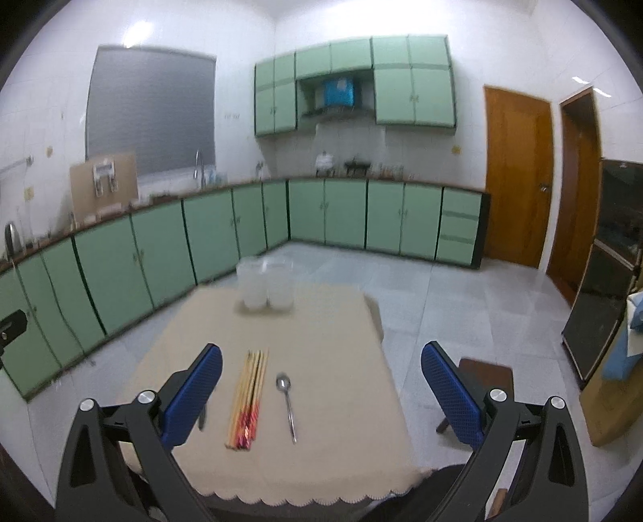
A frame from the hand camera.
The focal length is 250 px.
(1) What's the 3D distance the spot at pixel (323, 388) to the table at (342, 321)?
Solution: Going straight from the spot at pixel (323, 388) to the table at (342, 321) covers 0.23 m.
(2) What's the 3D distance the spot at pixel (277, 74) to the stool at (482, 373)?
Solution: Going straight from the spot at pixel (277, 74) to the stool at (482, 373) covers 3.36 m.
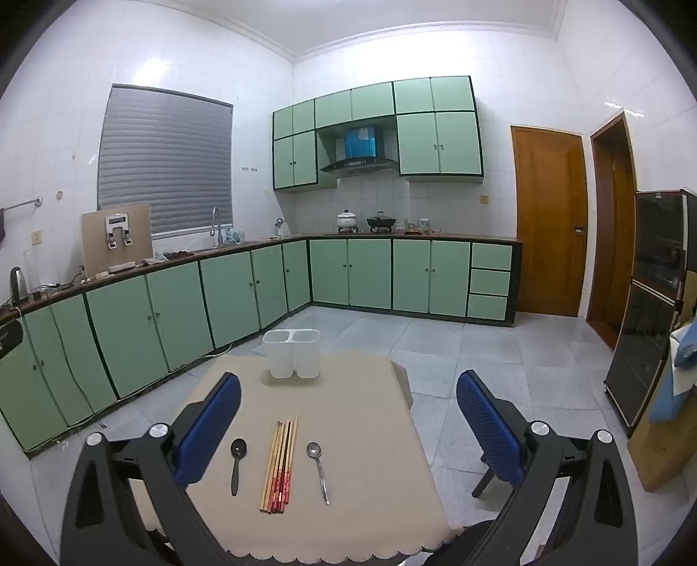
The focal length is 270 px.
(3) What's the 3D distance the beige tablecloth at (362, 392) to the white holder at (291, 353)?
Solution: Going straight from the beige tablecloth at (362, 392) to the white holder at (291, 353) covers 0.21 m.
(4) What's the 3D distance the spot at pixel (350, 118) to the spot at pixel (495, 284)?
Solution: Going straight from the spot at pixel (350, 118) to the spot at pixel (495, 284) covers 2.18 m.
